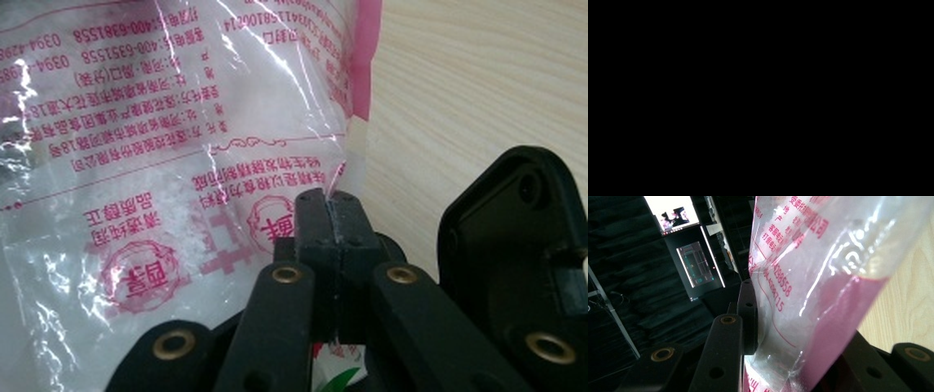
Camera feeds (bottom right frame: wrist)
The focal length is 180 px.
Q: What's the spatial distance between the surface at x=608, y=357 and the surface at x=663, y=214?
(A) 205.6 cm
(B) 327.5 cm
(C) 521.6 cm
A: A
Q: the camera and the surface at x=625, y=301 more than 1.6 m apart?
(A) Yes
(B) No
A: A
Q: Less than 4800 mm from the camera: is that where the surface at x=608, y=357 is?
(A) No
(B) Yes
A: B
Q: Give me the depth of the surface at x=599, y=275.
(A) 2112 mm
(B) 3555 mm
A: A
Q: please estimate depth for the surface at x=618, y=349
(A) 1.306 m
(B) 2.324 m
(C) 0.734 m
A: B
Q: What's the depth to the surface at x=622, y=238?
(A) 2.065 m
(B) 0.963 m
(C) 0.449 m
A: A
